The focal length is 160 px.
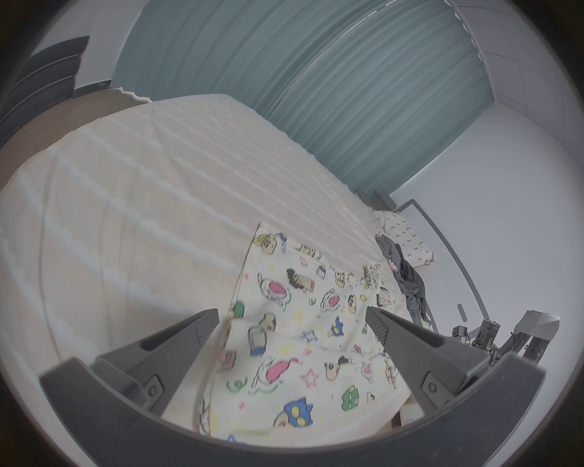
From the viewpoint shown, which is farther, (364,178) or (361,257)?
(364,178)

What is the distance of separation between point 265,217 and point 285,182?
222 millimetres

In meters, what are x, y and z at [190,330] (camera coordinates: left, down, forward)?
(0.049, 0.047, 0.061)

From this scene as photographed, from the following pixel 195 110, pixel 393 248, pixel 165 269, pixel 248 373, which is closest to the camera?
pixel 248 373

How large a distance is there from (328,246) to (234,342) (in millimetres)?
355

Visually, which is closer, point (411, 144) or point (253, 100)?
point (253, 100)

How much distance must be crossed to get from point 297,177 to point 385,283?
581 millimetres

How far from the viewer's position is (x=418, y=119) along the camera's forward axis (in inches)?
42.67

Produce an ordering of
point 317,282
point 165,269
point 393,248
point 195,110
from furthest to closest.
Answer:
1. point 393,248
2. point 195,110
3. point 317,282
4. point 165,269

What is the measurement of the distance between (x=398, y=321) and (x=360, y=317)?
0.319 meters

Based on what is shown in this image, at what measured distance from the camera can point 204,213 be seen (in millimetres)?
231

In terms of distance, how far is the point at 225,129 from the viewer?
0.457 m

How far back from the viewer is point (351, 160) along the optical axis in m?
1.445

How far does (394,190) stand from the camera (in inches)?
70.27

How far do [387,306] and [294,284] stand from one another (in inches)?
14.09

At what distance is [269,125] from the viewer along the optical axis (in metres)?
0.896

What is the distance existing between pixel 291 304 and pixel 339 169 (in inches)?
62.02

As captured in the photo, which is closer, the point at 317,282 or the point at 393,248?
the point at 317,282

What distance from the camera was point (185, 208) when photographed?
211 millimetres

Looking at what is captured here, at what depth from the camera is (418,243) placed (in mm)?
1216

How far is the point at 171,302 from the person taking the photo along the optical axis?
134mm

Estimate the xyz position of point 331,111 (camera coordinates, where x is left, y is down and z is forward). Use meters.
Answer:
(-0.342, -1.028, 1.102)

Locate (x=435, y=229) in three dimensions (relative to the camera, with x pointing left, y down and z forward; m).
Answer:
(-1.395, -0.037, 1.197)
